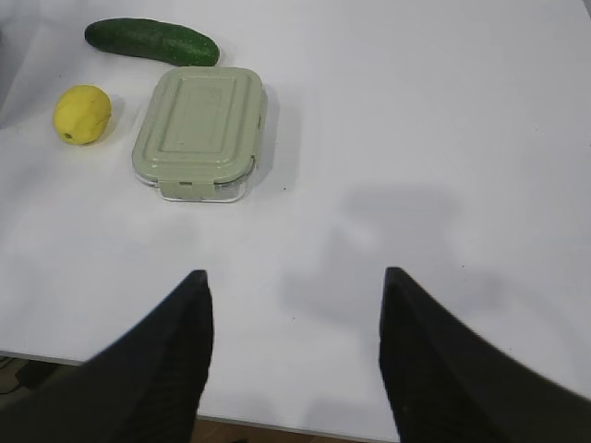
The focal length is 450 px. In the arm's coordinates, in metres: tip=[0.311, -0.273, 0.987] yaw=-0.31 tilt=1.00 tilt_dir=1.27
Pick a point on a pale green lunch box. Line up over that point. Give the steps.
Pale green lunch box: at (198, 143)
Going straight down, the gripper lands at: (293, 423)
Error right in the image: about -0.078 m
Error up in the image: about 0.206 m
Image right, in the arm's axes = (cos(yaw), sin(yaw)) = (cos(-0.31), sin(-0.31)) = (0.952, -0.305)
Image up, in the arm's axes = (-sin(yaw), cos(yaw)) = (0.305, 0.952)
Move = error right * image right + error up * image up = -0.078 * (0.952, -0.305) + 0.206 * (0.305, 0.952) = (-0.011, 0.220) m
Target = tip + move = (0.311, -0.273) + (-0.011, 0.220) = (0.300, -0.053) m
Length of the move = sqrt((-0.011)^2 + 0.220^2) = 0.220 m
Lined up before moving (within 0.02 m)? 0.220 >= 0.02, so no
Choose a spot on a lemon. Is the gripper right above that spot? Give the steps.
Lemon: at (83, 110)
Going straight down, the gripper lands at: (293, 423)
Error right in the image: about -0.195 m
Error up in the image: about 0.268 m
Image right, in the arm's axes = (cos(yaw), sin(yaw)) = (cos(-0.31), sin(-0.31)) = (0.952, -0.305)
Image up, in the arm's axes = (-sin(yaw), cos(yaw)) = (0.305, 0.952)
Move = error right * image right + error up * image up = -0.195 * (0.952, -0.305) + 0.268 * (0.305, 0.952) = (-0.104, 0.315) m
Target = tip + move = (0.311, -0.273) + (-0.104, 0.315) = (0.207, 0.042) m
Length of the move = sqrt((-0.104)^2 + 0.315^2) = 0.332 m
Lined up (within 0.02 m)? 0.332 >= 0.02, so no
